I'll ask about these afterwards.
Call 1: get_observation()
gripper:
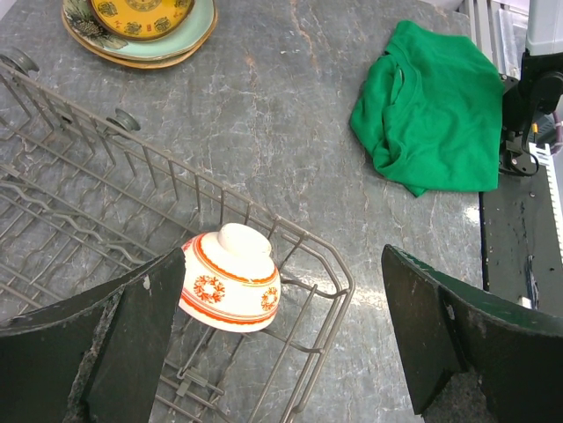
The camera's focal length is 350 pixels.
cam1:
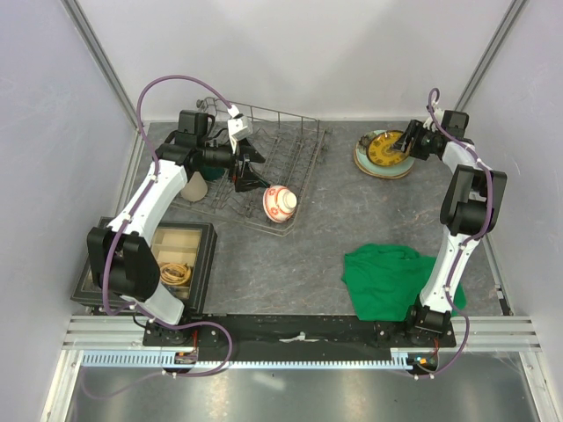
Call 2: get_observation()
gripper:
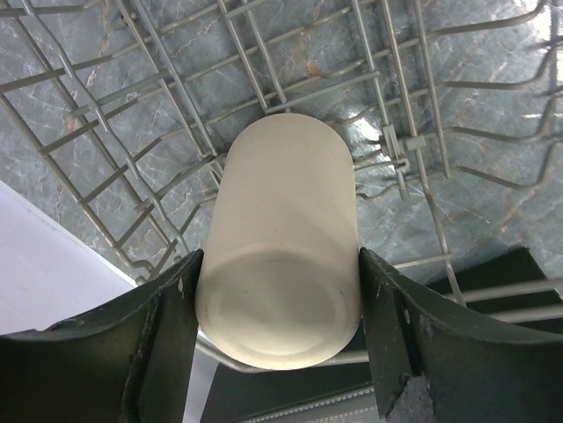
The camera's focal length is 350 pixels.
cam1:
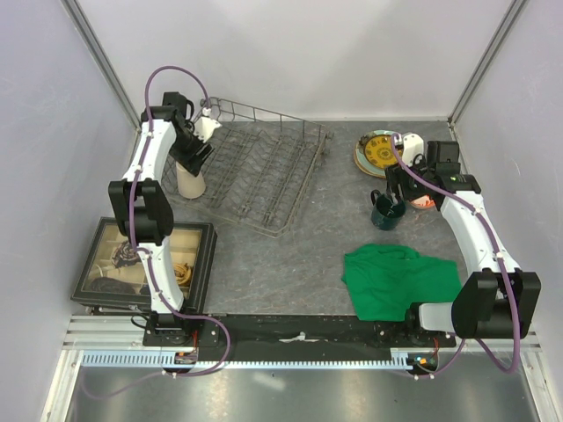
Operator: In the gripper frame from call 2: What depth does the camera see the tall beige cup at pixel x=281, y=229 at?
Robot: approximately 4.9 inches
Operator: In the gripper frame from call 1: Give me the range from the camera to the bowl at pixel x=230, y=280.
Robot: approximately 11.1 inches
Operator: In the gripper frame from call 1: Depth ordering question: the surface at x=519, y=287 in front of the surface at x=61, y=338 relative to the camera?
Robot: nope
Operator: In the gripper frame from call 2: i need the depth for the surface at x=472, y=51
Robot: approximately 7.8 inches
